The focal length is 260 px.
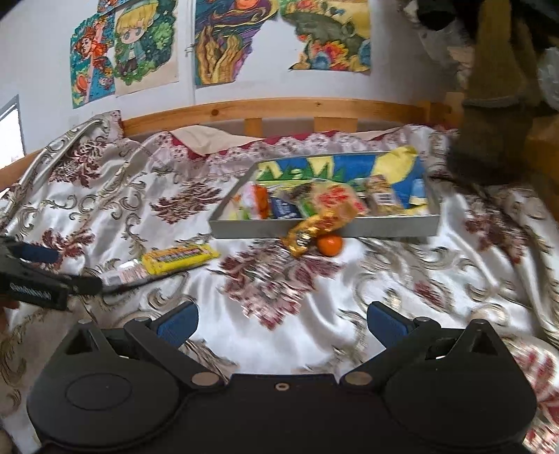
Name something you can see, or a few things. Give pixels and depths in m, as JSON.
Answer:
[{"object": "yellow bar", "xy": [180, 258], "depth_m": 0.336}, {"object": "tray", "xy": [384, 227], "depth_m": 0.325}]

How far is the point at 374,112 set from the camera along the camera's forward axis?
61.4cm

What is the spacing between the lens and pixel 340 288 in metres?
0.27

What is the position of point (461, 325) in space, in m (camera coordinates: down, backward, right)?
(0.084, -0.206, 0.178)

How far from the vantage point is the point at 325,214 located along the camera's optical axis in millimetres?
339

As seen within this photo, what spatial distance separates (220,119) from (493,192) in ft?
2.18

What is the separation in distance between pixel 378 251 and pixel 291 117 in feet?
1.59

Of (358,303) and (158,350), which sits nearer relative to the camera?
(158,350)

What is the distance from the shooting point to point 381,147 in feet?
1.86

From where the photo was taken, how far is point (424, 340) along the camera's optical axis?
2.77 inches

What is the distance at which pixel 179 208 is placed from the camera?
0.50 m

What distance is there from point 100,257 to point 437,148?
2.108 feet

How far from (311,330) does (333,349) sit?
1.18 inches

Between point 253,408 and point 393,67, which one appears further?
point 393,67

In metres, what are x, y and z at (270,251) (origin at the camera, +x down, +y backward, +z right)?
(0.013, -0.325, -0.015)

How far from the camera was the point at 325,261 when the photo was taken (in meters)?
0.30

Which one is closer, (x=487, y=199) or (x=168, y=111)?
(x=487, y=199)

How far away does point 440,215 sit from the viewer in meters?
0.29
